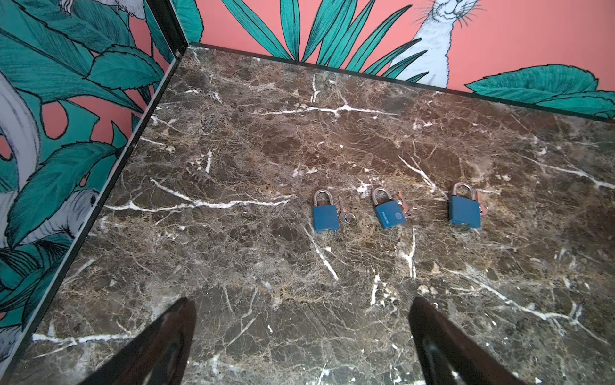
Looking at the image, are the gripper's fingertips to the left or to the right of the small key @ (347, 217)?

left

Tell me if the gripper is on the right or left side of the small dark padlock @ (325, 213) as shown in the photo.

left

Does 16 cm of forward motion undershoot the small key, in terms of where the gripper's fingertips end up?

yes

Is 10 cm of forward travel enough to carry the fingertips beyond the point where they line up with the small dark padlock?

no

